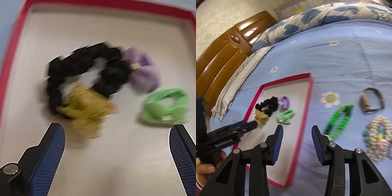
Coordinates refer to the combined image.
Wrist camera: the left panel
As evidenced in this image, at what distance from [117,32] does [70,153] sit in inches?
5.70

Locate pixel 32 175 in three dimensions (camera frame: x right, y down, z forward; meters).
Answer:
(-0.027, 0.032, 0.081)

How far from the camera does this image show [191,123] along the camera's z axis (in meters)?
0.194

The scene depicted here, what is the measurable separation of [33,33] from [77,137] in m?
0.124

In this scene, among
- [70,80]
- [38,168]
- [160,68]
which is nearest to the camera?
[38,168]

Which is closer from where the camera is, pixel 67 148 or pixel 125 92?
pixel 67 148

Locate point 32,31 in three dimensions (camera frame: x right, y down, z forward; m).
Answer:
(-0.075, -0.072, 0.219)

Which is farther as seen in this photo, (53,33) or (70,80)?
(53,33)

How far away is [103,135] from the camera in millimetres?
180

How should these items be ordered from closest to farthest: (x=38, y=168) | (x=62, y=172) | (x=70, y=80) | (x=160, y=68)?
(x=38, y=168) < (x=62, y=172) < (x=70, y=80) < (x=160, y=68)

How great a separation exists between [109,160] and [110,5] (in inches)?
6.86

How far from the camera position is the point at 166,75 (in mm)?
217

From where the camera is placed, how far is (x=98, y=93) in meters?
0.182

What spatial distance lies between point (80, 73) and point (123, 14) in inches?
4.28

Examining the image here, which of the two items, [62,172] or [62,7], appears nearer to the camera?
[62,172]

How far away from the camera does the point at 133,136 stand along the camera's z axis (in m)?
0.183

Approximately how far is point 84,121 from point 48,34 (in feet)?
0.375

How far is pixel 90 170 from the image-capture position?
0.165 m

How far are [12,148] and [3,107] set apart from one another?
0.117ft

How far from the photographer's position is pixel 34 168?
0.085 m

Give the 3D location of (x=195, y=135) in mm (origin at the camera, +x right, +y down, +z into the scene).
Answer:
(94, 38, 189)

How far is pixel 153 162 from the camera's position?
0.568 ft

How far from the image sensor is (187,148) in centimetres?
8.9
